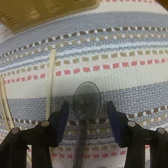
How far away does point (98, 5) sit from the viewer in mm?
128

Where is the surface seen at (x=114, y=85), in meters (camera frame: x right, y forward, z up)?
(0.037, 0.119, -0.002)

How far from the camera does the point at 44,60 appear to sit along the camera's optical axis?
0.445 ft

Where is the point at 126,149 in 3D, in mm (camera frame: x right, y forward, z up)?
(54, 110, -87)

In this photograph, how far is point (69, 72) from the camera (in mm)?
129

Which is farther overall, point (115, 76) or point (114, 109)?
point (115, 76)

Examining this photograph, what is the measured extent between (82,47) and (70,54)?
19 millimetres

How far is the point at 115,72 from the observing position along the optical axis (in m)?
0.120

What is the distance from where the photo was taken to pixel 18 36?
149 millimetres

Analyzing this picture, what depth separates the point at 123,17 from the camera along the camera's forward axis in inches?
4.83

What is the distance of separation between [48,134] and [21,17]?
0.152 m

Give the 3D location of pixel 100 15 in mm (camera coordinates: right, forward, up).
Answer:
(23, 129, 102)

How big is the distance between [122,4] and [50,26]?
122 millimetres

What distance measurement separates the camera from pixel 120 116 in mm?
85

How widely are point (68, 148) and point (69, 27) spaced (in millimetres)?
171

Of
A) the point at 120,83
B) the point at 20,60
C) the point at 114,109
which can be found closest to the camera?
the point at 114,109

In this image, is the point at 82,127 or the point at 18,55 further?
the point at 18,55

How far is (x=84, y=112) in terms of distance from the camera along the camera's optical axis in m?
0.122

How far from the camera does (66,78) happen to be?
0.129 meters

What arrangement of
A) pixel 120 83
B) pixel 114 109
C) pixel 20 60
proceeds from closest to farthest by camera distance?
1. pixel 114 109
2. pixel 120 83
3. pixel 20 60

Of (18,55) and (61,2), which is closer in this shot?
(61,2)

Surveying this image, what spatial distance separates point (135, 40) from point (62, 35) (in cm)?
10.1

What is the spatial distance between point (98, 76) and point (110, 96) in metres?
0.029
